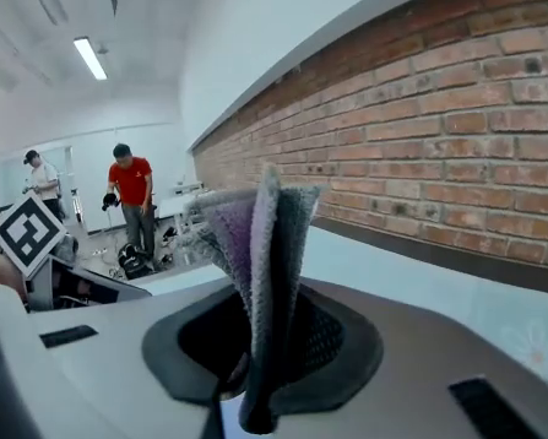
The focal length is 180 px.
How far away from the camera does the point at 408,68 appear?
33.3 centimetres

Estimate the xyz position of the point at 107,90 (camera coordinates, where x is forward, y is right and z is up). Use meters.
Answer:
(2.249, -3.276, 2.336)

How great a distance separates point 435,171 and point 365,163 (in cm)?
22.5

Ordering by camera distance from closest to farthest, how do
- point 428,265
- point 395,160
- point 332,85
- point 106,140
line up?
point 428,265, point 395,160, point 332,85, point 106,140

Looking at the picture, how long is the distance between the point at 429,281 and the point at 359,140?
0.465 meters

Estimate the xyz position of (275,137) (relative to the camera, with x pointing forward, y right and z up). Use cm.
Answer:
(96.4, 0.8, 45.4)

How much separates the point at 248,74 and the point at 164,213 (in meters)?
1.121

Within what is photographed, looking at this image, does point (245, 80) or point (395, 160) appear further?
point (245, 80)

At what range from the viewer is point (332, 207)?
75.7 centimetres

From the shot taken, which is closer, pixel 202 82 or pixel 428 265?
pixel 428 265

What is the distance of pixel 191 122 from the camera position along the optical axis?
2197 mm

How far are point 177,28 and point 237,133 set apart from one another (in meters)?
2.172

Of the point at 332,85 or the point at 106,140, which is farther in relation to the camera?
the point at 106,140

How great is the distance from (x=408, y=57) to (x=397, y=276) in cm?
57.1

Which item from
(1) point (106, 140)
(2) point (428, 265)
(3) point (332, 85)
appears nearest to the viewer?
(2) point (428, 265)

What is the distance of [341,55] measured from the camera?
471 mm

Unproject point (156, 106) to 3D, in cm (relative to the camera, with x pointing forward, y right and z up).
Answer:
(283.8, -237.1, 216.5)

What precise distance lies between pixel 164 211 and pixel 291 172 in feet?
3.445

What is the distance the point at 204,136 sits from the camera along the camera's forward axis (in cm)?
205.1

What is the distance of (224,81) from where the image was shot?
99.9 cm

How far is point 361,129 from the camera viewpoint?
1.761ft

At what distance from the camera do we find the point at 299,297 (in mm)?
92

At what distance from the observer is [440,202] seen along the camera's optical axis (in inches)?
15.84
